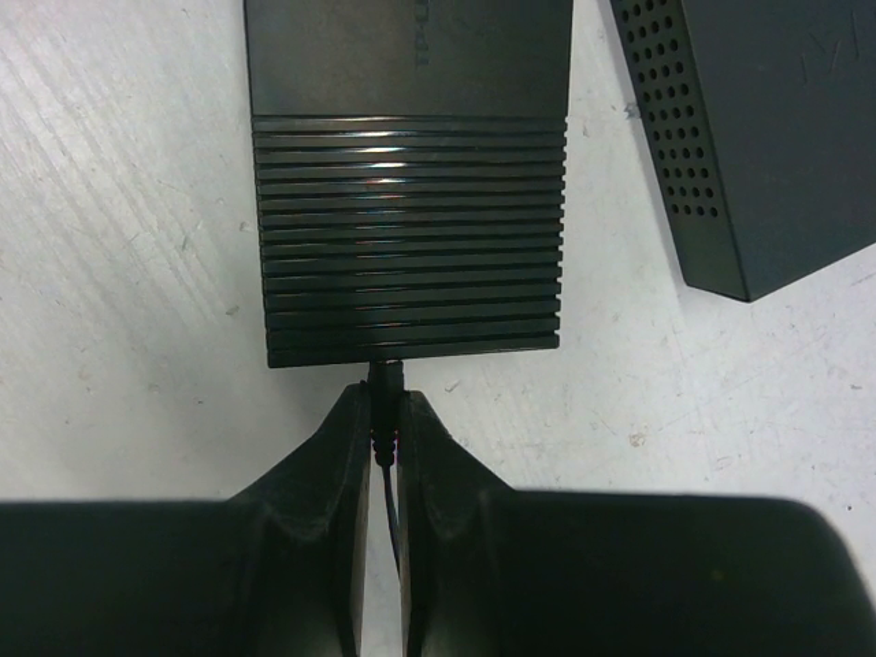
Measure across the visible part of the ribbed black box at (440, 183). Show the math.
True size ≈ 6.3 cm
Endpoints: (256, 183), (563, 183)
Size in the image = 563 − 256 = 307 px
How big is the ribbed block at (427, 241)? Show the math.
True size ≈ 6.3 cm
Endpoints: (260, 241), (560, 241)
Size in the image = 560 − 260 = 300 px
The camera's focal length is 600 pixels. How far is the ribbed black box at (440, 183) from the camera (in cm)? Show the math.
Distance = focal length × true size ÷ size in the image = 600 × 6.3 ÷ 307 = 12.3 cm
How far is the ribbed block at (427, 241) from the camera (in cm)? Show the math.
Distance = focal length × true size ÷ size in the image = 600 × 6.3 ÷ 300 = 12.6 cm
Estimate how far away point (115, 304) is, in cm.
14.1
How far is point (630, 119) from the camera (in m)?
0.15
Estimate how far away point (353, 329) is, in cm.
12.4
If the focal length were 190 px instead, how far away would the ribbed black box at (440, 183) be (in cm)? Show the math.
Distance = focal length × true size ÷ size in the image = 190 × 6.3 ÷ 307 = 3.9 cm
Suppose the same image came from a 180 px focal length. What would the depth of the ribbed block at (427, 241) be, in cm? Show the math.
Distance = focal length × true size ÷ size in the image = 180 × 6.3 ÷ 300 = 3.8 cm
